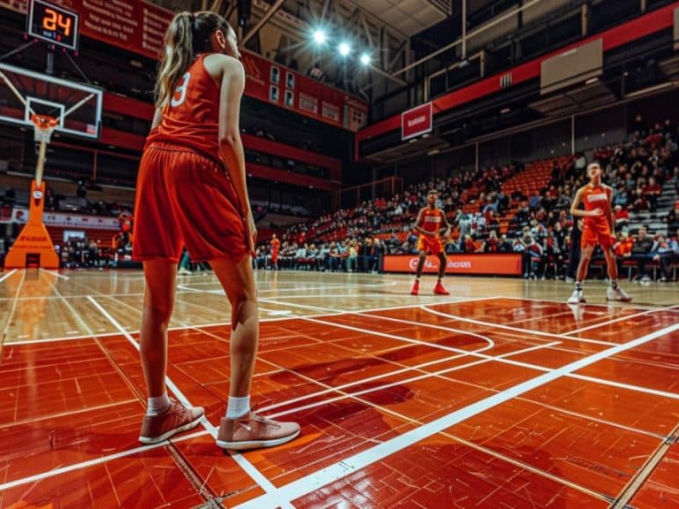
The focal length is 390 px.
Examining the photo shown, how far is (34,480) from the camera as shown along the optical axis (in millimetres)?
1036

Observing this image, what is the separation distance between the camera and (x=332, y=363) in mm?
2246

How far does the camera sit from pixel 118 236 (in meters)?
19.2

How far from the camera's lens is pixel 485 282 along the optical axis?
1039 cm

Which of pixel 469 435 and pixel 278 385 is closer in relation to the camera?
pixel 469 435

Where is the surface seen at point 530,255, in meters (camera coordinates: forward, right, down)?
(12.20, 6.02, 0.05)

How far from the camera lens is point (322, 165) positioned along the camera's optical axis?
32.1 meters

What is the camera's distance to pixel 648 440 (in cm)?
127

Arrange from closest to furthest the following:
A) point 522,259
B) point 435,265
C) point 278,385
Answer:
point 278,385 → point 522,259 → point 435,265

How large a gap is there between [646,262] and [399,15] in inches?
676

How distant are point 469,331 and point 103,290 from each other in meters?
6.15

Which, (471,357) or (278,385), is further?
(471,357)

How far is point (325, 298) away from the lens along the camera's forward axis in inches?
236

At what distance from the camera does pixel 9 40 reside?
70.6 feet

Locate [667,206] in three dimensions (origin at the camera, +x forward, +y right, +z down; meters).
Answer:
(13.48, 11.37, -1.67)

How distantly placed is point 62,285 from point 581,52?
19770 mm

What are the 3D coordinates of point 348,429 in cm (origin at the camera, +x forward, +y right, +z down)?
(137, 3, 62)

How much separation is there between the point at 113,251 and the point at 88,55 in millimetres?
11742

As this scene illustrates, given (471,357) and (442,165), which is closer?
(471,357)

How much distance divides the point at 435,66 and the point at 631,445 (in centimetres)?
2789

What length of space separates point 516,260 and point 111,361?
40.2 ft

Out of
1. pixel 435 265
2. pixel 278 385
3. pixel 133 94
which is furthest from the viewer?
pixel 133 94

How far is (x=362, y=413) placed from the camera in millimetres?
1514
